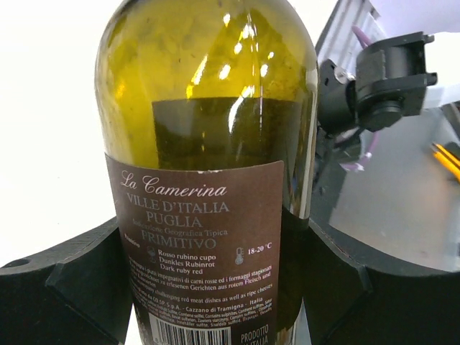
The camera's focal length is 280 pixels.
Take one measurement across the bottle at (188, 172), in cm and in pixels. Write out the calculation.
Real span ≈ 6.4 cm
Endpoints: (108, 172), (311, 172)
Span in pixels = 311 - 108 = 203 px
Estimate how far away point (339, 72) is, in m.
0.453
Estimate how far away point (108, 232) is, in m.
0.103
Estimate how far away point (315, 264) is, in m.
0.104
